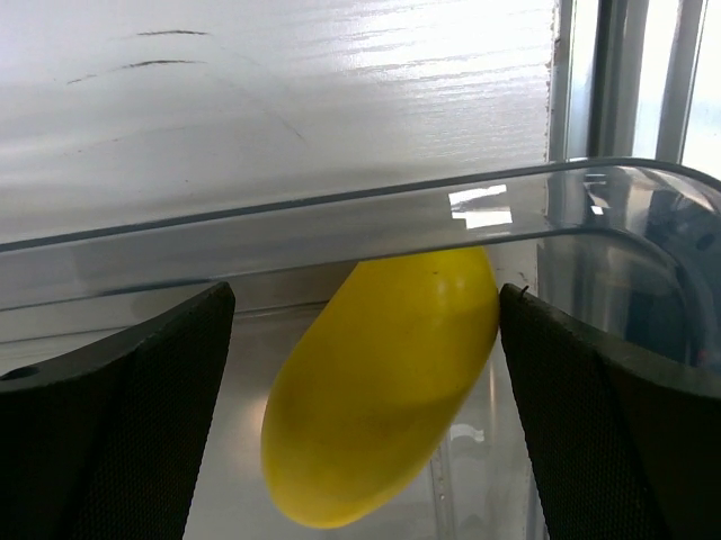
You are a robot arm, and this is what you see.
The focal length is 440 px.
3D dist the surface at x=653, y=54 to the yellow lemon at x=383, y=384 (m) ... 0.137
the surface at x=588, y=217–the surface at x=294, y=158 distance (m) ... 0.108
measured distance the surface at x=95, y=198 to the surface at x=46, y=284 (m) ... 0.039
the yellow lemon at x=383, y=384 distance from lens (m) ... 0.129
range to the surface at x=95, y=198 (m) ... 0.155
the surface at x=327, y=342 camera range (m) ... 0.135
